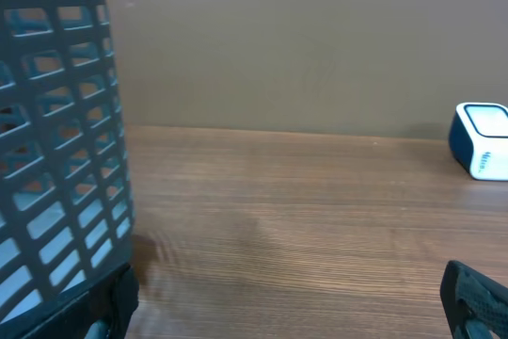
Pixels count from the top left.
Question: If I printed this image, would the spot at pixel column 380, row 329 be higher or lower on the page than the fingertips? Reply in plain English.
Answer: The spot at pixel column 380, row 329 is lower in the image.

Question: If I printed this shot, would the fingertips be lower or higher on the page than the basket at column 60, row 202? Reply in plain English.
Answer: In the shot, the fingertips appear lower than the basket at column 60, row 202.

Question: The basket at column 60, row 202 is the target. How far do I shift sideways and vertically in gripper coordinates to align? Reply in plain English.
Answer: The gripper should go 6.0 inches left and 1.4 inches down.

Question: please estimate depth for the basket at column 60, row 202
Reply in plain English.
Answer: Around 7.9 inches.

